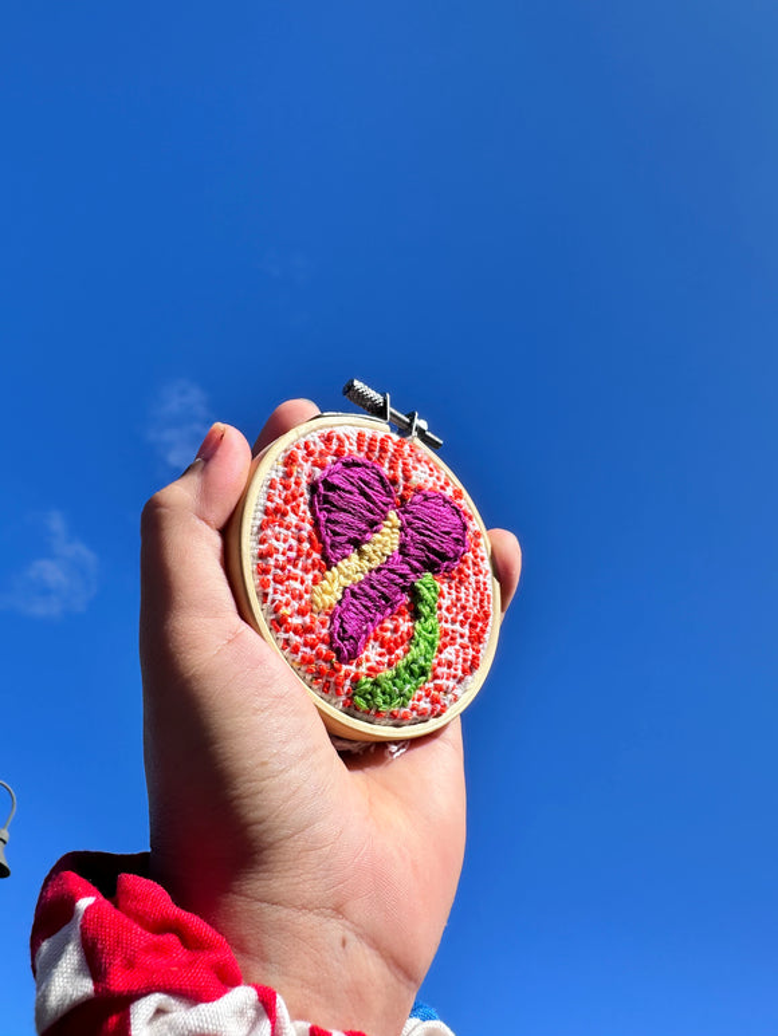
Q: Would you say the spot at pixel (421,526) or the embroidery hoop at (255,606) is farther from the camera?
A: the spot at pixel (421,526)
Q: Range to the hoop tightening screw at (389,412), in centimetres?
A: 32.5cm
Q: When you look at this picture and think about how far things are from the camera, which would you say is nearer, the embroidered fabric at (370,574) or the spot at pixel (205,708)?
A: the spot at pixel (205,708)
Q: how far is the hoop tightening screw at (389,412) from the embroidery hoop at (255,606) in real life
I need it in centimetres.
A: 9.1cm
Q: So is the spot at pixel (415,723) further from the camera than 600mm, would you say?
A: no
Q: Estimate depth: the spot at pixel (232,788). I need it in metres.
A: 0.220m
